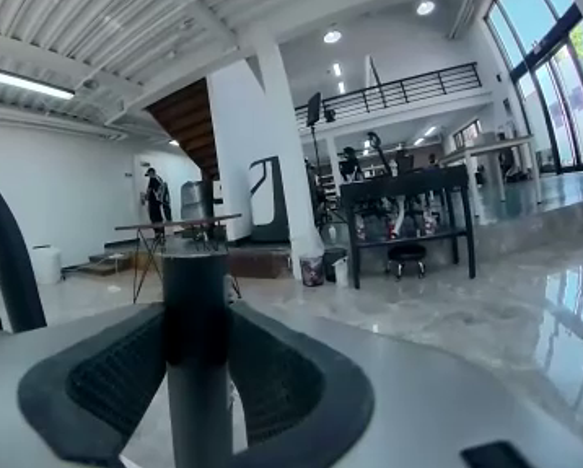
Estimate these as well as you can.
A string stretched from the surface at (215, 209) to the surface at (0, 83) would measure 3.90 metres.
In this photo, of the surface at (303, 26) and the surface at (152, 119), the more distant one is the surface at (152, 119).
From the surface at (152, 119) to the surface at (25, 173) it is 2.59 metres.
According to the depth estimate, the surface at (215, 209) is 3.83 metres from the camera.
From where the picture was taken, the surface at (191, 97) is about 3.35 metres away.
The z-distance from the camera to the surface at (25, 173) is 2.22 metres.
